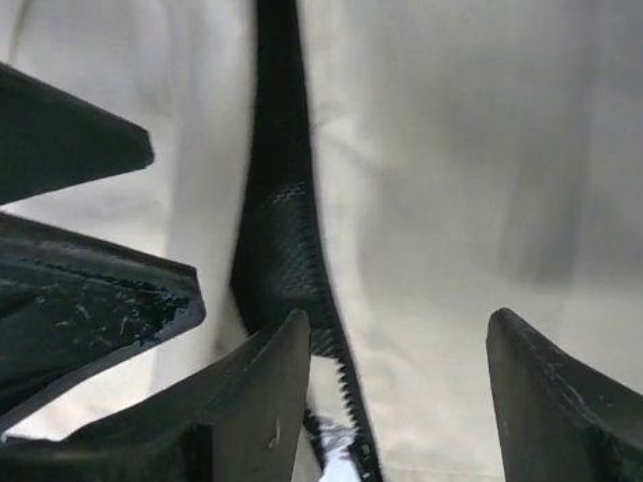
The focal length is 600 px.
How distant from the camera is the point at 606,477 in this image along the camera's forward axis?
6.0 cm

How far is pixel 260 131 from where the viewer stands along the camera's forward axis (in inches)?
8.20

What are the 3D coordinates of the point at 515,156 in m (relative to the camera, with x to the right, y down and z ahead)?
(0.057, -0.025, 0.169)

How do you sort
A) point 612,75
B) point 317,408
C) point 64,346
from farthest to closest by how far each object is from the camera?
point 317,408 > point 612,75 > point 64,346

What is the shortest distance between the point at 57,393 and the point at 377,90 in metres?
0.118

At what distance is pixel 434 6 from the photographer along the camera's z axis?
168 mm

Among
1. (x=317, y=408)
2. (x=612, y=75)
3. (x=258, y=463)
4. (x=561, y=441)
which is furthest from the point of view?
(x=317, y=408)

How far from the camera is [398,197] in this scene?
0.622ft

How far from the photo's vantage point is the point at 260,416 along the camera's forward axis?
0.330 ft

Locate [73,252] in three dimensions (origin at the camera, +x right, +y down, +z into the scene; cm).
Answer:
(-4.6, 0.2, 12.0)

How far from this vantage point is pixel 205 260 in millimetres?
223

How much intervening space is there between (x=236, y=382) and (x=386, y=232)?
105 mm

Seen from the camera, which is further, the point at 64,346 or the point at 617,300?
the point at 617,300

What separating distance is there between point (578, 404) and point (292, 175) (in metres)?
0.143

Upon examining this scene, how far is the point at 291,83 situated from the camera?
19.6 centimetres

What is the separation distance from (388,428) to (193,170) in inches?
4.60

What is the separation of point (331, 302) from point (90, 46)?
0.424ft

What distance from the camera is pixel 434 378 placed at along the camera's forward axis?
20.0cm

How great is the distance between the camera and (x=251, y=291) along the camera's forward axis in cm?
23.2

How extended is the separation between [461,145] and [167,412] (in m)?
0.122

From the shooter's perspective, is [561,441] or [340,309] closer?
[561,441]

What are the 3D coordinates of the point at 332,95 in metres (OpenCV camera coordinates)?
(0.004, -0.046, 0.190)

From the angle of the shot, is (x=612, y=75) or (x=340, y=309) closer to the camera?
(x=612, y=75)
